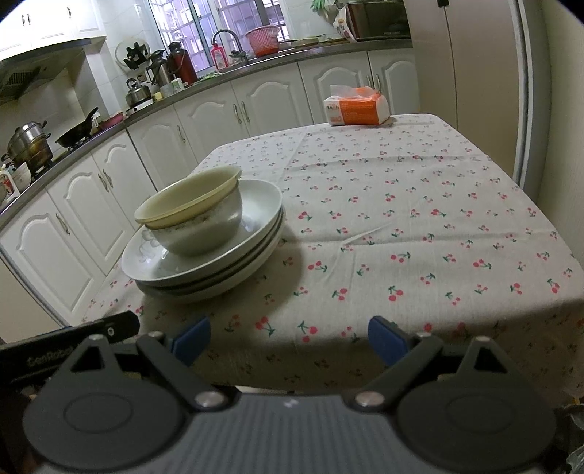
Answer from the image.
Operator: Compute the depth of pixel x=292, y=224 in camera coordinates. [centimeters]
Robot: 29.4
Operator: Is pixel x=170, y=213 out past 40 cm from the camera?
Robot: no
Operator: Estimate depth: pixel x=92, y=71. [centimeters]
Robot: 118.9
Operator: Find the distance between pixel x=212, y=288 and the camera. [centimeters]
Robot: 20.9
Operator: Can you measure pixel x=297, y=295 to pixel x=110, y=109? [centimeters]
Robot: 206.3
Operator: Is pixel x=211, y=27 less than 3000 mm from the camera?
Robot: yes
